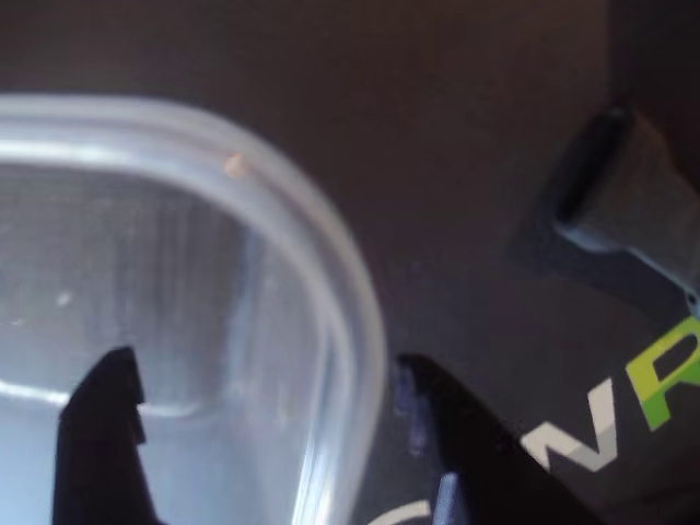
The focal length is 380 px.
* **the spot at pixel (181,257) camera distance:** 4.6 in.
